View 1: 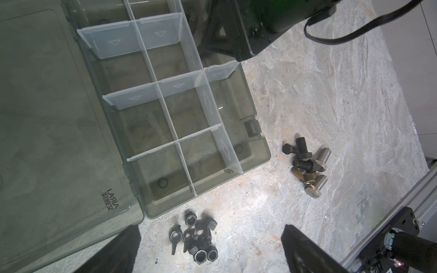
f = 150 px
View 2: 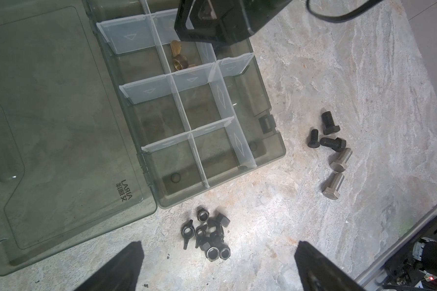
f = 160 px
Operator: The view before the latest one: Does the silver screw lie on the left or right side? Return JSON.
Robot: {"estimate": "right"}
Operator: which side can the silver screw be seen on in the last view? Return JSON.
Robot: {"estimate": "right"}
